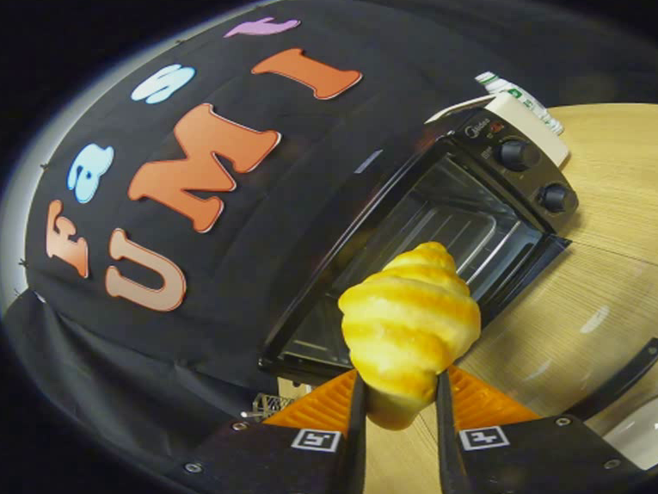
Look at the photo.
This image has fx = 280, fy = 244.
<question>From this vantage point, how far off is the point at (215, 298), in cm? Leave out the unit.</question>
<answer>88.9</answer>
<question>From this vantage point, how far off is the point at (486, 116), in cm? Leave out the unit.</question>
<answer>18.1</answer>
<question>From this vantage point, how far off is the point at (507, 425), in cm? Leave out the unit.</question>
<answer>5.4</answer>
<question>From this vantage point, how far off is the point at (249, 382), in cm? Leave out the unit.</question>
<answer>105.8</answer>
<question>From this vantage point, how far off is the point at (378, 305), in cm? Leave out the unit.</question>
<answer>12.2</answer>
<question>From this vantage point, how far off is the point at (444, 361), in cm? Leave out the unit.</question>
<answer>10.8</answer>
